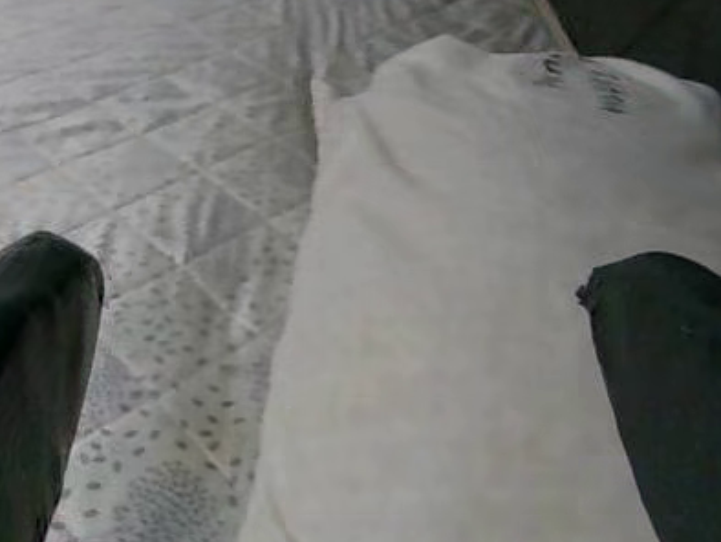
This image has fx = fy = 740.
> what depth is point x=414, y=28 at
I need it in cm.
96.9 cm
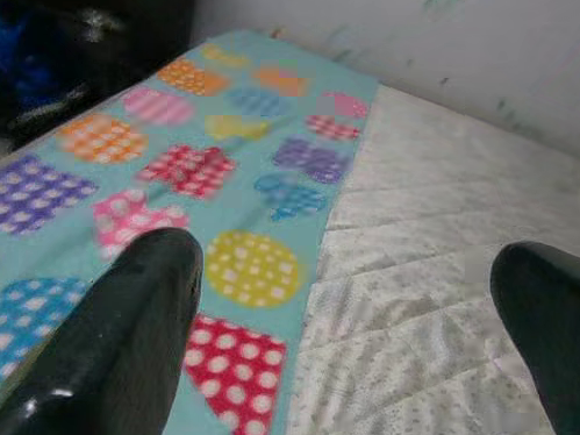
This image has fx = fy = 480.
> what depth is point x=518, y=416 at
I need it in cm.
53.7 cm
